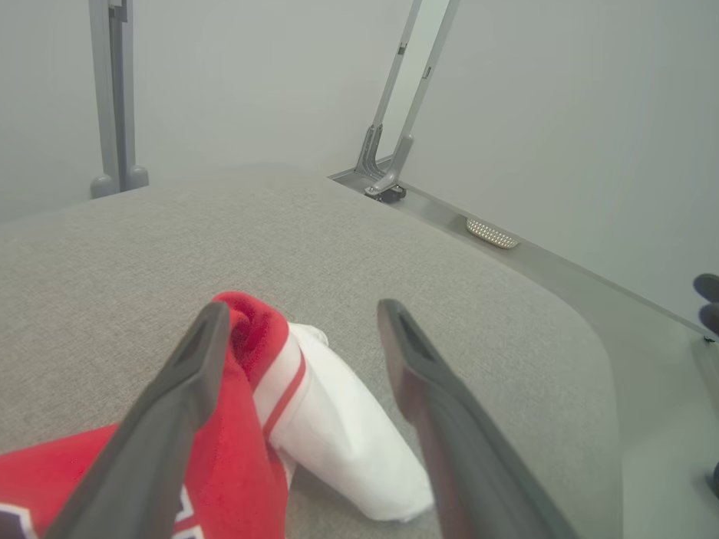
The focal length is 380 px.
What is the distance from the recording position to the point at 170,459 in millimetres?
61

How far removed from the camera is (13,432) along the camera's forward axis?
0.478 ft

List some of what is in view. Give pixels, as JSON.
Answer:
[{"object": "white sleeve", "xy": [349, 443]}, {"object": "small red peak", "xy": [252, 330]}]

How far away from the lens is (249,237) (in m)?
0.364

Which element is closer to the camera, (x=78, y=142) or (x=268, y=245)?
(x=268, y=245)

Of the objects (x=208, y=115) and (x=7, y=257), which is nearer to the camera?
(x=7, y=257)

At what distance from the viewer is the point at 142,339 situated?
0.215 meters

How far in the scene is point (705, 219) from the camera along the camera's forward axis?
82.2 centimetres

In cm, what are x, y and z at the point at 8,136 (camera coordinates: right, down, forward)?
(-49.8, -19.4, 47.5)

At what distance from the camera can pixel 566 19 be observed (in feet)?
2.729

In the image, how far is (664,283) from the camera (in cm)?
88.5

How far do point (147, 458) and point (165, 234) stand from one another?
11.85 inches

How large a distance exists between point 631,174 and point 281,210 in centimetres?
80.0

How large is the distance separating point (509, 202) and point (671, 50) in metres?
0.403

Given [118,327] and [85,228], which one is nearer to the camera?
[118,327]

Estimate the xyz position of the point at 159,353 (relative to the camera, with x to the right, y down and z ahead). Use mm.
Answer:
(-120, 50, 212)

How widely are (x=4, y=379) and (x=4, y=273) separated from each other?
0.097 metres

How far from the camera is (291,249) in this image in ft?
1.222
